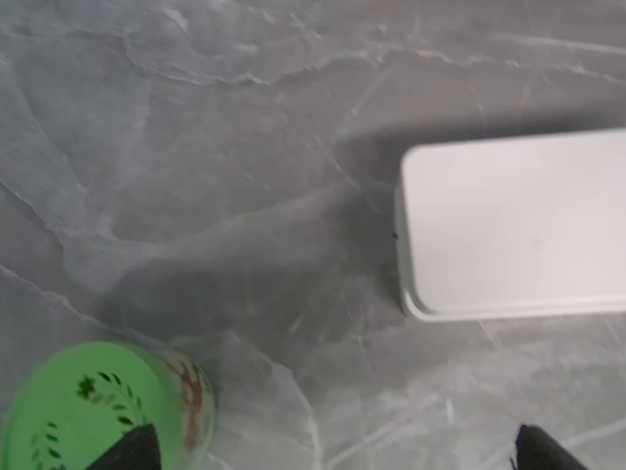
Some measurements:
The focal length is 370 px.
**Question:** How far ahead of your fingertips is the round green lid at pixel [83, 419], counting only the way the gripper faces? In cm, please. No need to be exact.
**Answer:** The round green lid at pixel [83, 419] is 3 cm ahead.

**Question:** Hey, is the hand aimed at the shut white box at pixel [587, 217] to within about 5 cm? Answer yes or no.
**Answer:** no

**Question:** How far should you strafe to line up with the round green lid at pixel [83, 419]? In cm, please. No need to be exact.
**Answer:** 10 cm to the left or so.

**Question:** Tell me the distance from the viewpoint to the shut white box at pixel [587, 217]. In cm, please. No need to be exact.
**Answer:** I'd say 15 cm.

